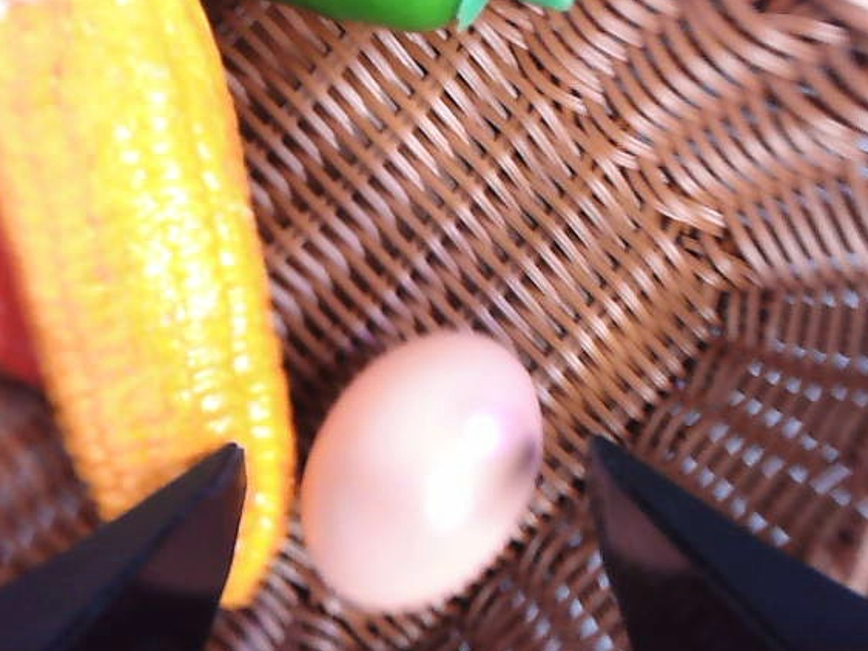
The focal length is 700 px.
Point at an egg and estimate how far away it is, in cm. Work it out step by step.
Location: (423, 471)
Endpoints: (356, 604), (489, 337)
Size in pixels = √((489 − 356)² + (604 − 337)²) = 298 px
True size ≈ 6.0 cm
Depth = focal length × true size ÷ size in pixels = 700 × 6.0 ÷ 298 = 14.1 cm
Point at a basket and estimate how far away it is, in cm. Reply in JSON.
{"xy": [639, 185], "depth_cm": 17.5}
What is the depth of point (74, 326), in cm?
12.2
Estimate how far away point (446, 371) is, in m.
0.141
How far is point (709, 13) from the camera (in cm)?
13.7
